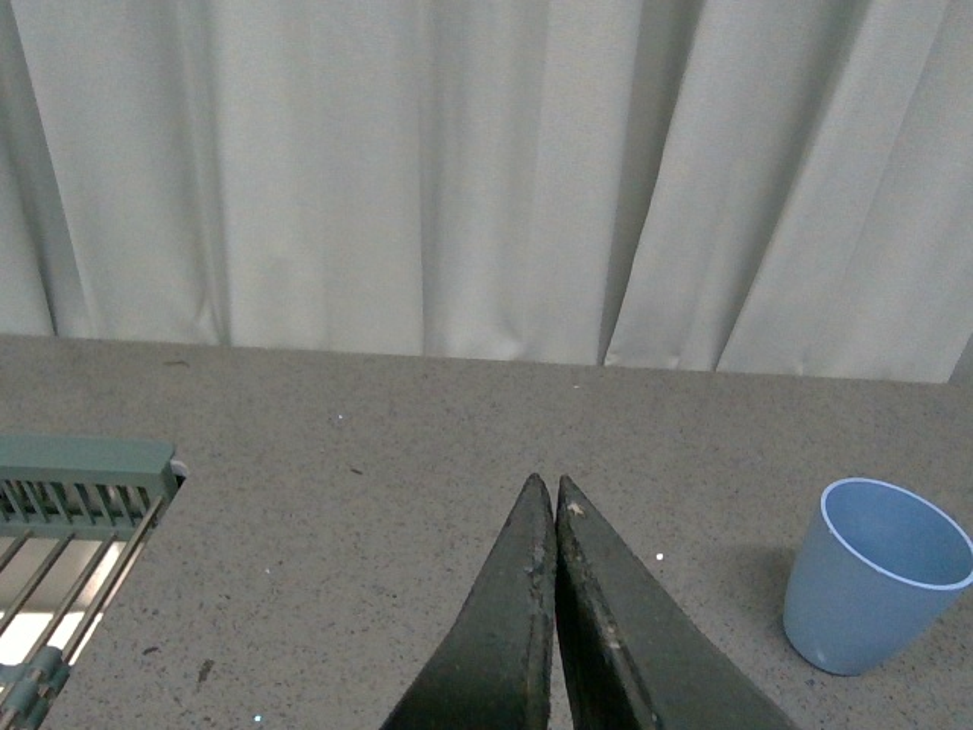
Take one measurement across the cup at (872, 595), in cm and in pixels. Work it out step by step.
Physical span ≈ 11.8 cm
Opposite edges: (838, 674), (916, 494)
Span in the image = √((916 - 838)² + (674 - 494)²) = 196 px
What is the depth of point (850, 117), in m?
0.51
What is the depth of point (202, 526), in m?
0.44
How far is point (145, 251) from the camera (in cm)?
60.8
